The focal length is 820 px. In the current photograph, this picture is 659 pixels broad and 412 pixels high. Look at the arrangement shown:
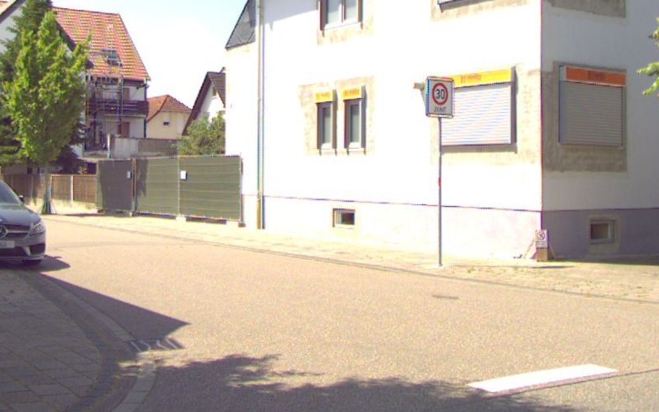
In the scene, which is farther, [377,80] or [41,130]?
[41,130]

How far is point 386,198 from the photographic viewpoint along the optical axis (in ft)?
61.5

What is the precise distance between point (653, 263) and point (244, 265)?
7.31 meters

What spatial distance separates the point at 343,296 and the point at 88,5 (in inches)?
2257

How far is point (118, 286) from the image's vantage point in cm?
1044

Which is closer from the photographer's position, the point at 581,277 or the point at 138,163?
the point at 581,277

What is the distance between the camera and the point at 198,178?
81.1 feet

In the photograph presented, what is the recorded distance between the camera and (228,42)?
23.4m

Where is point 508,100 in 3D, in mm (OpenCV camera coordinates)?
(3263, -1911, 16114)

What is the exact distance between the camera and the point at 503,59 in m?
16.2

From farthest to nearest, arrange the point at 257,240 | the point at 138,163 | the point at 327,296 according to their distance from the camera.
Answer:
the point at 138,163, the point at 257,240, the point at 327,296

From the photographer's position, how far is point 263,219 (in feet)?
73.0

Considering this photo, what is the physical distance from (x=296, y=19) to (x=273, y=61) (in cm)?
134

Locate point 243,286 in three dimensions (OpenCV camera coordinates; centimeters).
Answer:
(-113, 100, 1061)

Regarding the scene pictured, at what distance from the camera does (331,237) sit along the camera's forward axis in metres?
18.1

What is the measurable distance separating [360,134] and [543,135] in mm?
4634

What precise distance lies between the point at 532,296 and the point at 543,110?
19.0 ft

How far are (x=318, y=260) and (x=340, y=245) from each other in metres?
2.67

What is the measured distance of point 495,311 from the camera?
9.29 m

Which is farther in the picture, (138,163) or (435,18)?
(138,163)

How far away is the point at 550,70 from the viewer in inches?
630

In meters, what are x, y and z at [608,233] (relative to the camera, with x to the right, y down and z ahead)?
(5.33, 0.49, 17.35)

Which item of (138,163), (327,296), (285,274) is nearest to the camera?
(327,296)
